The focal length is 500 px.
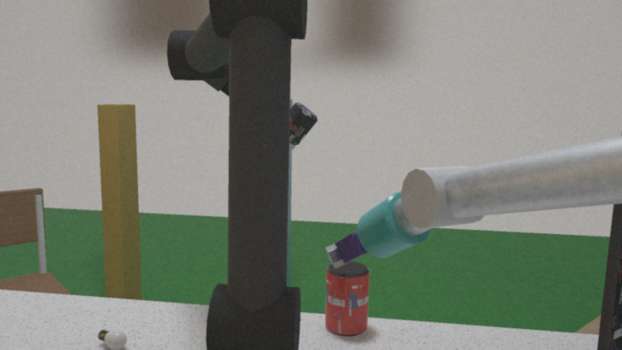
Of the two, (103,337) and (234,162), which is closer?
(234,162)

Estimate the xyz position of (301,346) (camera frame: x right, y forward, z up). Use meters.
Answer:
(-0.015, 0.810, -0.277)

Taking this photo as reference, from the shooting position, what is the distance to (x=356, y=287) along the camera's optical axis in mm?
833

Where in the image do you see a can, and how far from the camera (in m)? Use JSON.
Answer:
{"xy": [347, 298], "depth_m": 0.834}

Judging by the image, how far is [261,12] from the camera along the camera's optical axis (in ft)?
1.97

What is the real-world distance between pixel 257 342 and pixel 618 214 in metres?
0.43

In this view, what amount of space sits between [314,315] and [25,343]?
0.48 meters

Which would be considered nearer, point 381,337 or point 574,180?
point 574,180

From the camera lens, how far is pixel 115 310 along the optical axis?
934 mm

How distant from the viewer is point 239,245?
63.3cm

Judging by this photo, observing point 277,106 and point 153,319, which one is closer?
point 277,106

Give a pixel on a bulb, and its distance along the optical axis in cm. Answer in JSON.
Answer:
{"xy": [113, 339], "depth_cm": 77.6}

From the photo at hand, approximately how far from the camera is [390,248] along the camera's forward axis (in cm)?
61.3

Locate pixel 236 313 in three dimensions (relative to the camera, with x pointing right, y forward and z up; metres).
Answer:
(-0.094, 0.634, -0.175)

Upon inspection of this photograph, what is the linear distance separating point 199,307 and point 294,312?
1.254 feet

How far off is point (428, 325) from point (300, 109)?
0.51 m

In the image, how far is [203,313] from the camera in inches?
36.47

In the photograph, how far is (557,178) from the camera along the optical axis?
15.05 inches

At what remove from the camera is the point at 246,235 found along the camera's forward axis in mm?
628
